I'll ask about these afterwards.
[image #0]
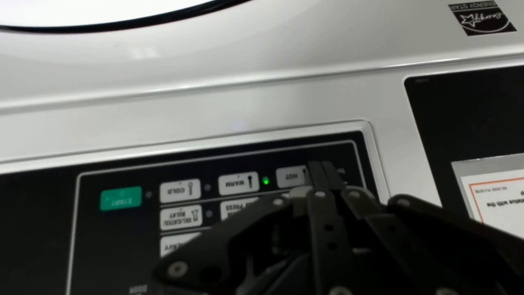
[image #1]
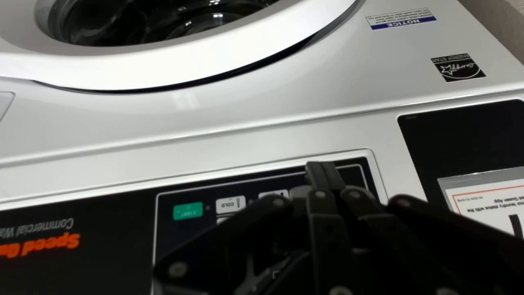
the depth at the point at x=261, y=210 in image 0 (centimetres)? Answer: 11
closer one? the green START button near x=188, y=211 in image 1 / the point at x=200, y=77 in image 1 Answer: green START button near x=188, y=211 in image 1
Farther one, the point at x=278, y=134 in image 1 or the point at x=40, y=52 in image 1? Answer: point at x=40, y=52 in image 1
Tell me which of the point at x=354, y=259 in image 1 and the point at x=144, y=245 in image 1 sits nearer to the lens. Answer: point at x=354, y=259 in image 1
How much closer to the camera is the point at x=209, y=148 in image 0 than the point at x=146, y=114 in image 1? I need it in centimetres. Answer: 12
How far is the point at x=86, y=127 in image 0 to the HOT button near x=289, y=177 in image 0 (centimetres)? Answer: 13
